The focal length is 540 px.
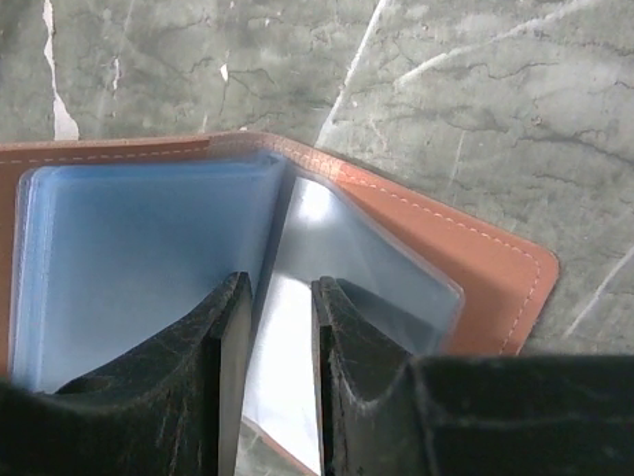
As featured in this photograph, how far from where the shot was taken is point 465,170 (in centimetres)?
12.7

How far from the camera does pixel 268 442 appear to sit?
0.651 feet

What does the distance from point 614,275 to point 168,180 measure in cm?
10.1

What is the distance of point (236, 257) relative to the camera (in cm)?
14.9

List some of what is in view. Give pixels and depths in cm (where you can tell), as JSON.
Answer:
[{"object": "clear pocket leaf", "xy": [298, 225]}, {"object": "pale blue pockets", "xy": [128, 266], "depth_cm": 12.6}]

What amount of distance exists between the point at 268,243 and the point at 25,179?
7.0cm

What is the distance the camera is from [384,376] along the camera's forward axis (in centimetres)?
7.8

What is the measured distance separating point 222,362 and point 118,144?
57mm

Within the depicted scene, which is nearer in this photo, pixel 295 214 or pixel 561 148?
pixel 561 148

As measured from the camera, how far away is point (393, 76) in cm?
12.9

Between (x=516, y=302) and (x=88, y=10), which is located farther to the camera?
(x=88, y=10)

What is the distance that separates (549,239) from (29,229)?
113 mm

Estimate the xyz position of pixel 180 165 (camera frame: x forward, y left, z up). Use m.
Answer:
(0.128, 0.033, 0.017)

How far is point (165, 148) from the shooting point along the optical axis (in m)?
0.128

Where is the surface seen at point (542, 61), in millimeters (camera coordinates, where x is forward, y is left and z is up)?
(111, -47, 37)

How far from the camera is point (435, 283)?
138mm

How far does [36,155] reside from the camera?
0.355 feet

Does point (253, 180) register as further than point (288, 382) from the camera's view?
No
